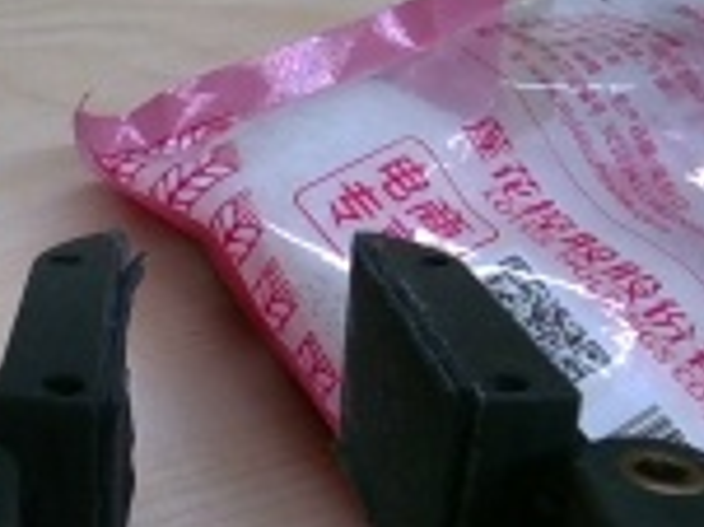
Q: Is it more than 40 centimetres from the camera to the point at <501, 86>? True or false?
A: False
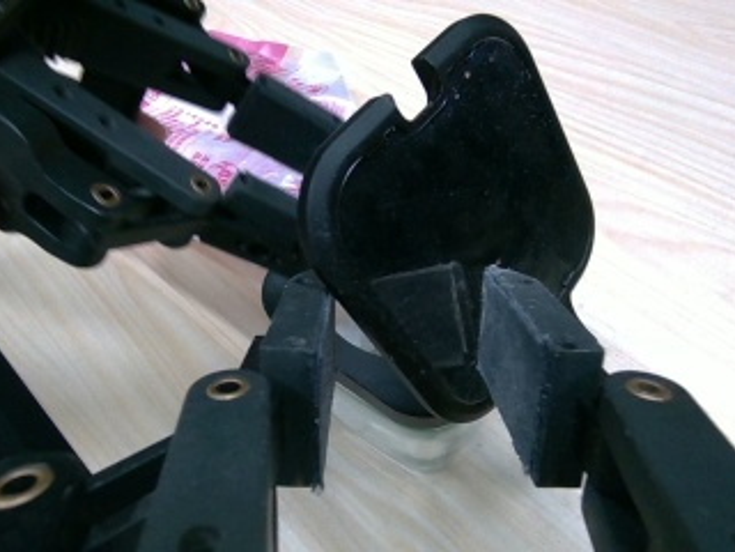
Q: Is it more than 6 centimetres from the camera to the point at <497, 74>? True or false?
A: True
